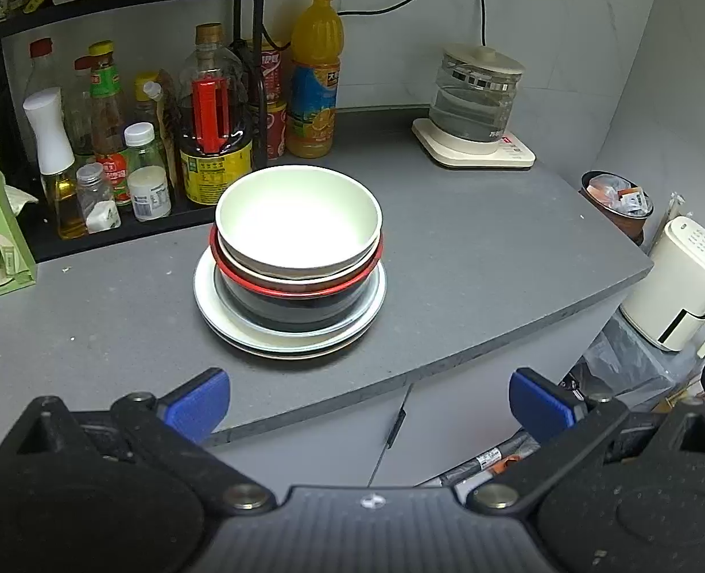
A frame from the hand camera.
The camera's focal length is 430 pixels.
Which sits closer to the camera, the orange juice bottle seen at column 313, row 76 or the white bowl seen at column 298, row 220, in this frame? The white bowl.
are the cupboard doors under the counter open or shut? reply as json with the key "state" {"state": "shut"}
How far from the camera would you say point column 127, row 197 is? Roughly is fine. 530 millimetres.
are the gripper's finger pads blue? yes, they're blue
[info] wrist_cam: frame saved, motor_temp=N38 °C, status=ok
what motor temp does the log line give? N38 °C
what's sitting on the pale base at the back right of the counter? it's a clear glass kettle with a light-coloured lid.
